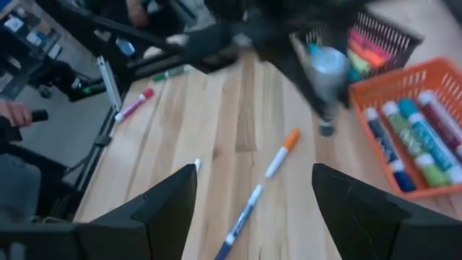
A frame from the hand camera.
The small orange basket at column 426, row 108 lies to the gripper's right.
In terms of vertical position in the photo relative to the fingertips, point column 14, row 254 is further down.
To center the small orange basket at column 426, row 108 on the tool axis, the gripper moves 234 mm to the right and 21 mm down.
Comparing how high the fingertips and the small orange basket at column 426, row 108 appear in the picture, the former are lower.
